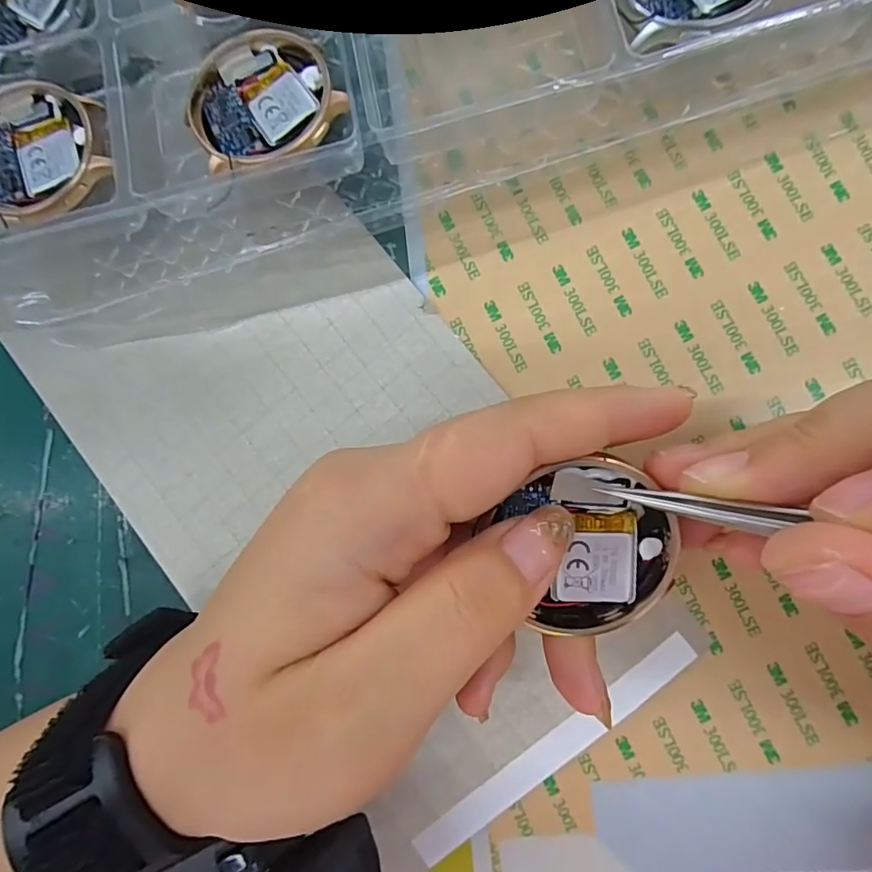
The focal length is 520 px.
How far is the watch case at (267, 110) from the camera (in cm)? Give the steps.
Edge pixels: (187, 120), (329, 73)
Real size ≈ 4.6 cm
Apparent size = sqrt((329 - 187)^2 + (120 - 73)^2) = 150 px
Depth = focal length * real size / apparent size = 520 * 4.6 / 150 = 15.9 cm
